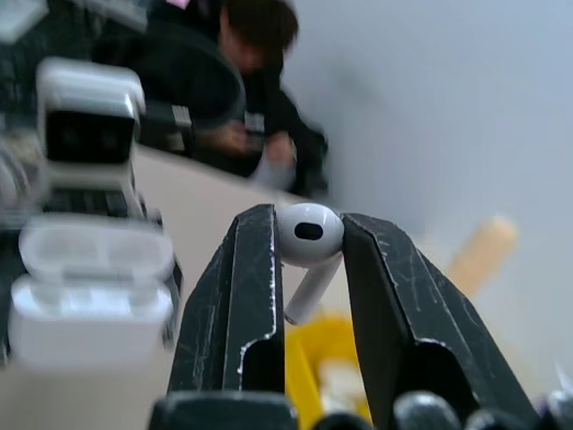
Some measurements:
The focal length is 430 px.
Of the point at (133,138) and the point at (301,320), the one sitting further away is the point at (133,138).
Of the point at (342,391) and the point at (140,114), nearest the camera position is the point at (140,114).
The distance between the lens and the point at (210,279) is 7 centimeters.
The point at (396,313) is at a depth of 6 centimeters.
